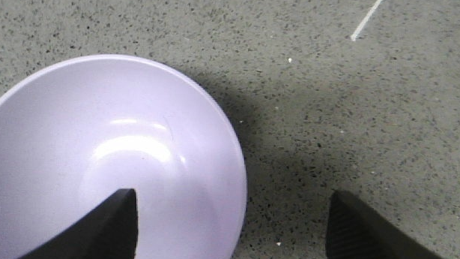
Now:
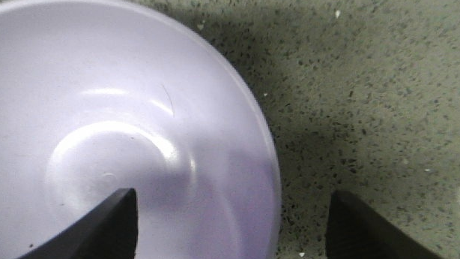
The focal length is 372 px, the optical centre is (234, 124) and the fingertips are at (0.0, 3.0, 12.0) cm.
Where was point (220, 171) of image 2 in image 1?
[206, 174]
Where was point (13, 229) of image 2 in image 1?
[56, 228]
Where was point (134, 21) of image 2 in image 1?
[141, 70]
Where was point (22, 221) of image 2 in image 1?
[63, 223]
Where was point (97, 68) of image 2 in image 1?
[117, 107]
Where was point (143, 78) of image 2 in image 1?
[149, 112]
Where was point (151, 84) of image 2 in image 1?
[156, 116]
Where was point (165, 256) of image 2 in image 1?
[167, 242]
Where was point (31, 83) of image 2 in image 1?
[70, 120]
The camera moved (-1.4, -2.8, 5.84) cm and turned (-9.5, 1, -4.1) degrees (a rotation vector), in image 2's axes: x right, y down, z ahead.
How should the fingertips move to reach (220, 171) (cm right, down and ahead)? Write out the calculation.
Match in image 1: (206, 174)
Lens distortion: small
Corrected for the turn = (206, 174) rotated by (9.5, -1, 4.1) degrees = (198, 110)
Parallax in y = 110 - 171 = -61 px
Pixels from centre = 110 - 124 = -14 px
Depth = (focal length × move down - pixels from centre × move ahead) / parallax = (372 × (-2.8) - (-14) × 5.84) / (-61) = (-1041.6 - (-81.76)) / (-61) = -959.84 / (-61) = 15.7 cm
Right of the camera = (x - centre x) × depth / focal length = (220 - 234) × 15.7 / 372 = -0.6 cm
Down from the camera = (y - centre y) × depth / focal length = (171 - 124) × 15.7 / 372 = 2.0 cm
Offset = (right, down, depth) - fingertips = (-0.6, 2.0, 15.7) - (0.0, 3.0, 12.0) = (-0.6, -1.0, 3.7) cm
Between the fingers? no
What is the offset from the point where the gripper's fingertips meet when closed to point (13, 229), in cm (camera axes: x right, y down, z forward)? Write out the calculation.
Match in image 1: (56, 228)
Lens distortion: small
Corrected for the turn = (56, 228) rotated by (9.5, -1, 4.1) degrees = (49, 152)
Parallax in y = 152 - 229 = -77 px
Pixels from centre = 152 - 124 = 28 px
Depth = (focal length × move down - pixels from centre × move ahead) / parallax = (372 × (-2.8) - 28 × 5.84) / (-77) = (-1041.6 - 163.52) / (-77) = -1205.12 / (-77) = 15.7 cm
Right of the camera = (x - centre x) × depth / focal length = (13 - 234) × 15.7 / 372 = -9.3 cm
Down from the camera = (y - centre y) × depth / focal length = (229 - 124) × 15.7 / 372 = 4.4 cm
Offset = (right, down, depth) - fingertips = (-9.3, 4.4, 15.7) - (0.0, 3.0, 12.0) = (-9.3, 1.4, 3.7) cm
Between the fingers? no
